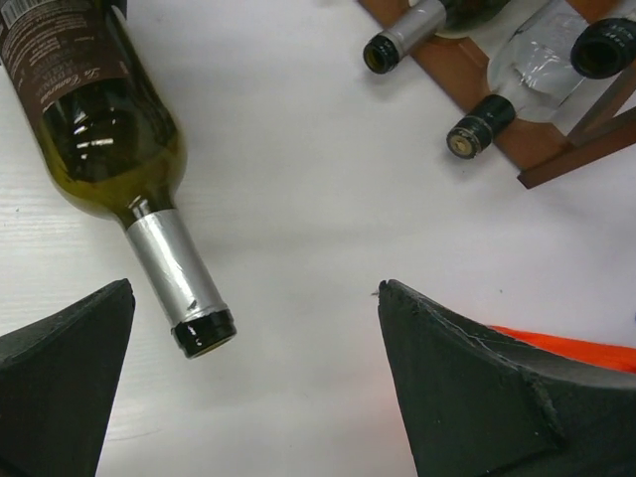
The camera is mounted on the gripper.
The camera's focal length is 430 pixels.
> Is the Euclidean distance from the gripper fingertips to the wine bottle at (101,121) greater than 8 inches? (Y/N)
N
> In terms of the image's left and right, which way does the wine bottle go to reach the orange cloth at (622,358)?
right
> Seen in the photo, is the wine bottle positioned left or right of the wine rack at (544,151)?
left
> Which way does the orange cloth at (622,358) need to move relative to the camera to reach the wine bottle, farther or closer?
closer
